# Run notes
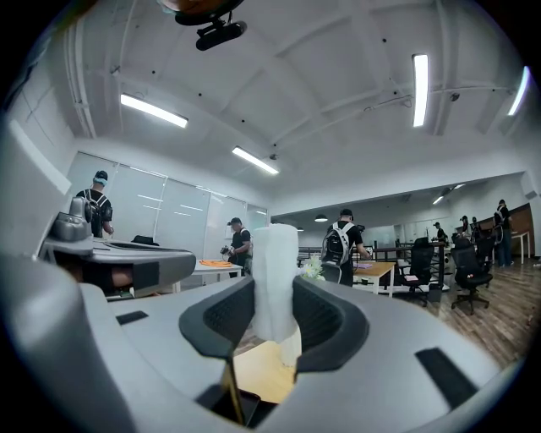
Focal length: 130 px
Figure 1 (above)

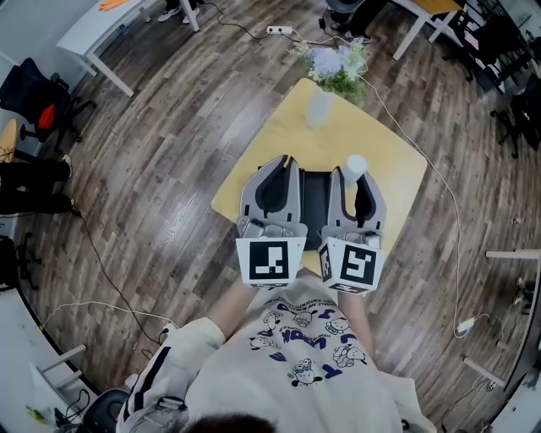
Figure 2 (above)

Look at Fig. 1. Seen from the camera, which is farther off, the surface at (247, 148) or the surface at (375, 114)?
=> surface at (247, 148)
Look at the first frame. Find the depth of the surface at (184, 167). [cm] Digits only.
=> 268
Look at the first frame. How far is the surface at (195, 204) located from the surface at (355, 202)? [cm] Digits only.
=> 394
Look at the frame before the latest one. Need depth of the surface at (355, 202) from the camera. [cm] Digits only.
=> 294
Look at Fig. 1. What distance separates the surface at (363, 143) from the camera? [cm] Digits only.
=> 285
